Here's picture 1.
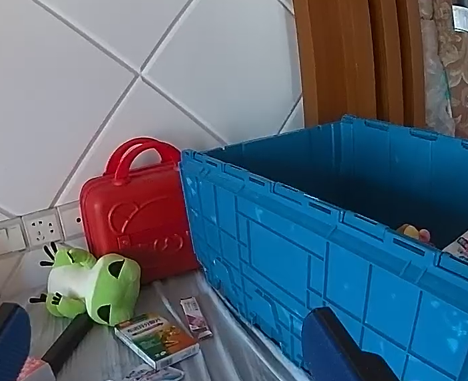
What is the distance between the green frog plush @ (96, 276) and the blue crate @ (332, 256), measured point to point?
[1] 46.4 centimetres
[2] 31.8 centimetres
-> 1
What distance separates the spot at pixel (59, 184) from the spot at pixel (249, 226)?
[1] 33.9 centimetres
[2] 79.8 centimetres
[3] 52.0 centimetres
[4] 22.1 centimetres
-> 3
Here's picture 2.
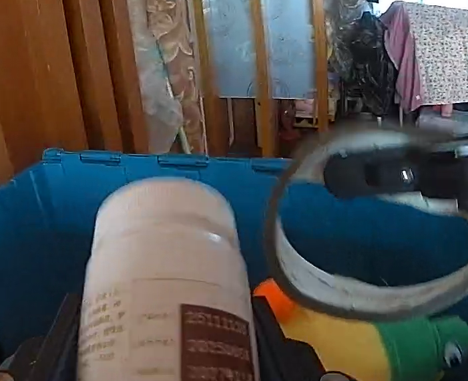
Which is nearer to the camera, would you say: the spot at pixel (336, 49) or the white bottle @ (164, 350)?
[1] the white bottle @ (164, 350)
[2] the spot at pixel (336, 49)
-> 1
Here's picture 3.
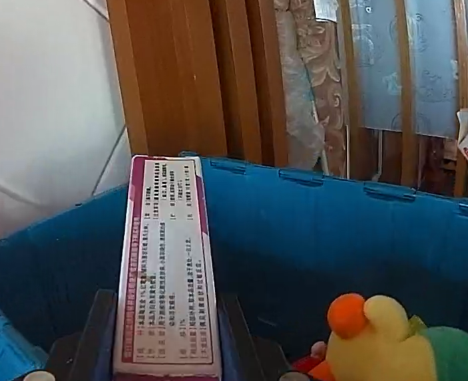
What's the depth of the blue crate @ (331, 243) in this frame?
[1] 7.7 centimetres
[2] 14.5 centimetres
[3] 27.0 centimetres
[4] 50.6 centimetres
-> 4
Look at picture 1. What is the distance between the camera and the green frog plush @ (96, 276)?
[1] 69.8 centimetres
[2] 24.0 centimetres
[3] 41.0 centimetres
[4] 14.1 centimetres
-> 1
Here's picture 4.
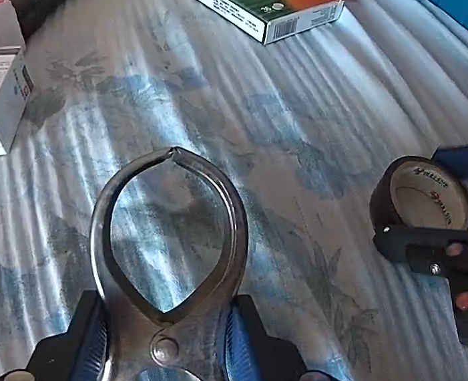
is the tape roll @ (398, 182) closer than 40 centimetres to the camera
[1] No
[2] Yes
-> 2
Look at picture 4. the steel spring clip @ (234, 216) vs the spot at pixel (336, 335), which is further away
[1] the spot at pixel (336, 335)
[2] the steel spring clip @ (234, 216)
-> 1
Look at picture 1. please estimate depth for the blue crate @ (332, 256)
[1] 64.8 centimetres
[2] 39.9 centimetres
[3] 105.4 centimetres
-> 2
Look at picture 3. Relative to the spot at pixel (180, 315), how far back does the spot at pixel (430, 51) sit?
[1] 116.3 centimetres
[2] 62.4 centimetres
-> 1
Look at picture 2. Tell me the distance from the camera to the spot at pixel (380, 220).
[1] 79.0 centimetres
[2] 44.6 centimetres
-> 2
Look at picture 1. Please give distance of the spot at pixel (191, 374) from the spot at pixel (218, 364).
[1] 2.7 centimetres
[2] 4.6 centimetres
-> 2
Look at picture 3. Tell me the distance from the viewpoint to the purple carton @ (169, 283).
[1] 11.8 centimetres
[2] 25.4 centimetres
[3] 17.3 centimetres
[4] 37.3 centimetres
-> 1
